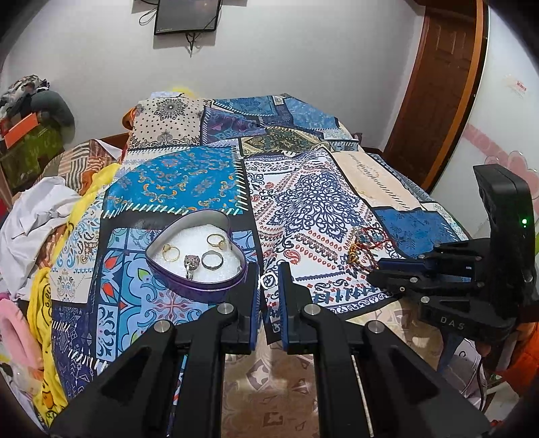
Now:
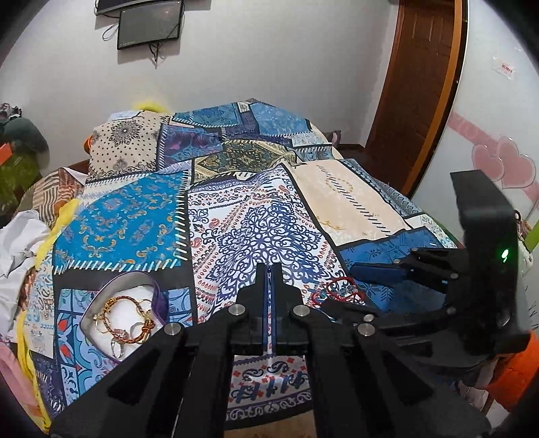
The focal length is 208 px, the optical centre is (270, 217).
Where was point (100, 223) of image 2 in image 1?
[160, 176]
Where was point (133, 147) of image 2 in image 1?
[179, 122]
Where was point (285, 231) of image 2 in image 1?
[335, 191]
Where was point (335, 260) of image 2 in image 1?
[372, 215]
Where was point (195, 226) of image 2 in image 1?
[254, 185]
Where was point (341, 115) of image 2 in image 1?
[363, 119]
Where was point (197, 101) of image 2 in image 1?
[230, 93]
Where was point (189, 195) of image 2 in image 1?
[246, 162]
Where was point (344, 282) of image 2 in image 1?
[379, 231]
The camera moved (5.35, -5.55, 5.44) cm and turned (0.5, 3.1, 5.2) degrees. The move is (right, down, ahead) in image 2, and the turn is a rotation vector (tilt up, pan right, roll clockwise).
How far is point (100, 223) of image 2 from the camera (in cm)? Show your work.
Match in image 1: (160, 176)
Lens distortion: too large to triangulate
Depth ≈ 23.0 cm
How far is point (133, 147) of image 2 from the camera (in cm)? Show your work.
Match in image 1: (179, 122)
Lens distortion: too large to triangulate
Depth ≈ 44.6 cm
